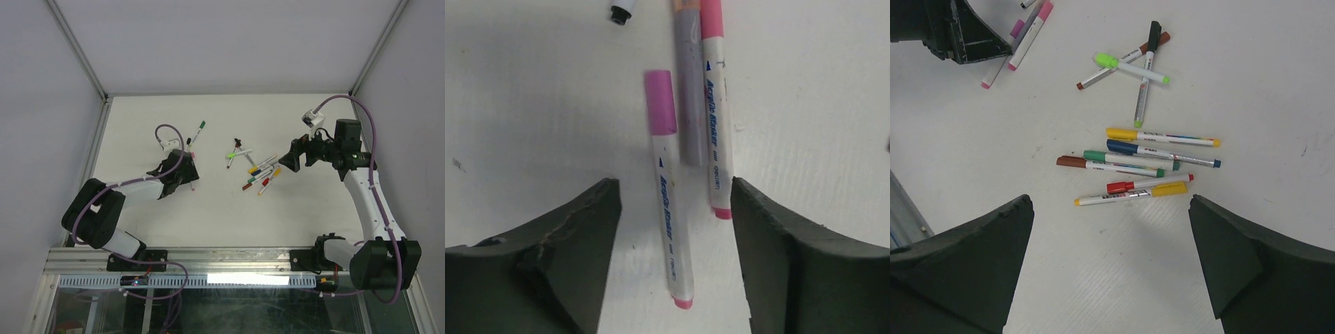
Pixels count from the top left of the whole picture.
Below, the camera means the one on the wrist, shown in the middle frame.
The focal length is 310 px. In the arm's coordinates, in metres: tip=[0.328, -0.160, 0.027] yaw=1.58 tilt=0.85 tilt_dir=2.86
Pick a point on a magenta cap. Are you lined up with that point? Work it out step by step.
Magenta cap: at (660, 101)
Spot straight below the gripper: (671, 183)
Offset right in the picture ~ -0.007 m
Offset up in the picture ~ 0.039 m
Picture right, in the arm's axes = (cos(yaw), sin(yaw)) = (cos(1.58), sin(1.58)) = (-0.009, 1.000)
Picture up, in the arm's axes = (-sin(yaw), cos(yaw)) = (-1.000, -0.009)
Move = offset right * picture right + offset up * picture up = -0.007 * (-0.009, 1.000) + 0.039 * (-1.000, -0.009) = (-0.039, -0.007) m
Target = tip + move = (0.328, -0.160) + (-0.039, -0.007) = (0.289, -0.167) m
Length of the move = sqrt((-0.039)**2 + (-0.007)**2) = 0.040 m
Lined up (within 0.02 m)? 0.040 >= 0.02, so no
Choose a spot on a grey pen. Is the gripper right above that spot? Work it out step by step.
Grey pen: at (687, 50)
Spot straight below the gripper: (671, 183)
Offset right in the picture ~ 0.007 m
Offset up in the picture ~ 0.064 m
Picture right, in the arm's axes = (cos(yaw), sin(yaw)) = (cos(1.58), sin(1.58)) = (-0.009, 1.000)
Picture up, in the arm's axes = (-sin(yaw), cos(yaw)) = (-1.000, -0.009)
Move = offset right * picture right + offset up * picture up = 0.007 * (-0.009, 1.000) + 0.064 * (-1.000, -0.009) = (-0.064, 0.006) m
Target = tip + move = (0.328, -0.160) + (-0.064, 0.006) = (0.264, -0.154) m
Length of the move = sqrt((-0.064)**2 + 0.006**2) = 0.064 m
Lined up (within 0.02 m)? 0.064 >= 0.02, so no
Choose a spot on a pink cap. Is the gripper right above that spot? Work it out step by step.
Pink cap: at (711, 4)
Spot straight below the gripper: (671, 183)
Offset right in the picture ~ 0.018 m
Offset up in the picture ~ 0.086 m
Picture right, in the arm's axes = (cos(yaw), sin(yaw)) = (cos(1.58), sin(1.58)) = (-0.009, 1.000)
Picture up, in the arm's axes = (-sin(yaw), cos(yaw)) = (-1.000, -0.009)
Move = offset right * picture right + offset up * picture up = 0.018 * (-0.009, 1.000) + 0.086 * (-1.000, -0.009) = (-0.086, 0.017) m
Target = tip + move = (0.328, -0.160) + (-0.086, 0.017) = (0.242, -0.143) m
Length of the move = sqrt((-0.086)**2 + 0.017**2) = 0.088 m
Lined up (within 0.02 m)? 0.088 >= 0.02, so no
